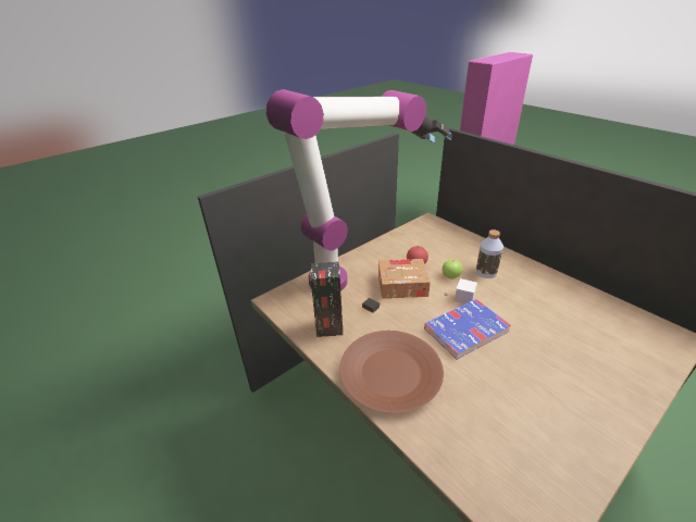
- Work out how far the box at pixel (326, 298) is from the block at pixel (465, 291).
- 41 centimeters
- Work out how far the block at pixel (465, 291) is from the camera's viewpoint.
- 112 centimeters
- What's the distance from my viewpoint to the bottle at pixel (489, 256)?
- 119 centimeters
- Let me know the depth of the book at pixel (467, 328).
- 104 centimeters
